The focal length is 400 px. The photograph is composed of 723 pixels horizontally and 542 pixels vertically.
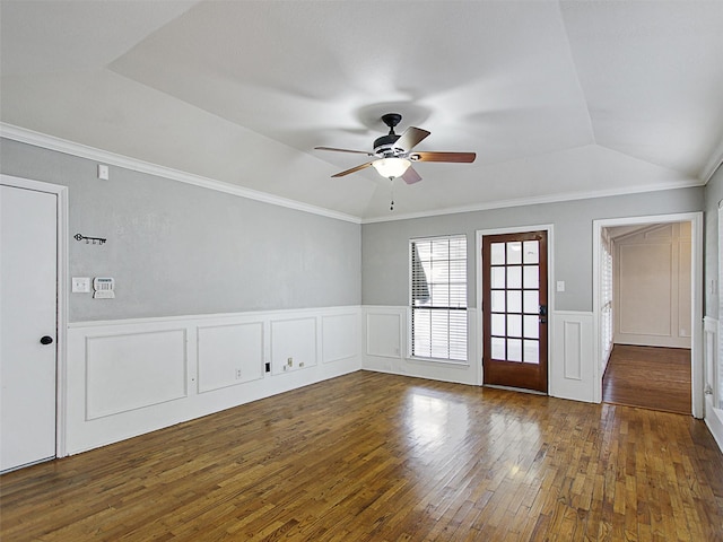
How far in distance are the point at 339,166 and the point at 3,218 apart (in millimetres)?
3144

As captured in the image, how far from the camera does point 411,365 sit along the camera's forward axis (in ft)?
20.2

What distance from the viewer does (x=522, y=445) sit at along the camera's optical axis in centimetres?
350

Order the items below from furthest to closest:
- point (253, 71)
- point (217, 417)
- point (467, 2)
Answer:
1. point (217, 417)
2. point (253, 71)
3. point (467, 2)

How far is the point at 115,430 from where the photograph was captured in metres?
3.56

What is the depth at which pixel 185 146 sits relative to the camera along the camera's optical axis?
3754mm

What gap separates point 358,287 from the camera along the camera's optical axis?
6.71 meters

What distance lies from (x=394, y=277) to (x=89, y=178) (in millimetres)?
4188

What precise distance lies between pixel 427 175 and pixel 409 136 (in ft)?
7.67

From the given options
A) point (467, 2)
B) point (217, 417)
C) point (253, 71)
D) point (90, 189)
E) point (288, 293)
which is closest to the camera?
point (467, 2)

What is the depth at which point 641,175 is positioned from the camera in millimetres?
4387

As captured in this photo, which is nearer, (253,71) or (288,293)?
(253,71)

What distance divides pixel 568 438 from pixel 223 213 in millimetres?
4171

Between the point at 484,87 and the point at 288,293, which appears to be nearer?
the point at 484,87

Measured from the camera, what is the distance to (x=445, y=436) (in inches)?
146

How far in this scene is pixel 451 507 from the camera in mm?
2525

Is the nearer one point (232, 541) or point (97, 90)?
point (232, 541)

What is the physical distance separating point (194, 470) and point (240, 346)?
1.80m

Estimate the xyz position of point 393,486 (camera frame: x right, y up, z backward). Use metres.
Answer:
(0.22, -1.49, -2.80)

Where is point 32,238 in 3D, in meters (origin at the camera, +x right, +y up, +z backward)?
(-2.56, 0.25, -3.14)

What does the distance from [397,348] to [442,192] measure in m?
2.47

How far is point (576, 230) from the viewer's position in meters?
4.93

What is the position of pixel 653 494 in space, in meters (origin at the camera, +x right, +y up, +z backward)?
(1.94, -1.48, -2.69)
